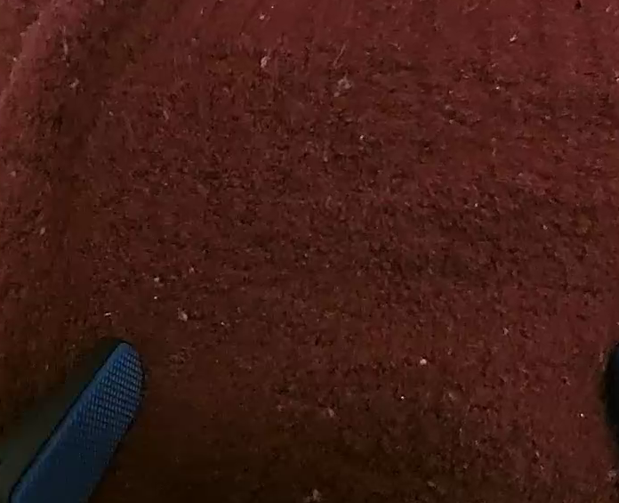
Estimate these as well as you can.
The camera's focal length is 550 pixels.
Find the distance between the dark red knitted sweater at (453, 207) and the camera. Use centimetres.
10.5 centimetres
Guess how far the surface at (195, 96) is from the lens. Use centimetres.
11.6 centimetres
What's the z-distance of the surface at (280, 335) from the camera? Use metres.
0.101 metres
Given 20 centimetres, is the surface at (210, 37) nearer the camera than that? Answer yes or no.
yes
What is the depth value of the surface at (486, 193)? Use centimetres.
10.4 centimetres
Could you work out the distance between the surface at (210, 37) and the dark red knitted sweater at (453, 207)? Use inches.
2.7 inches
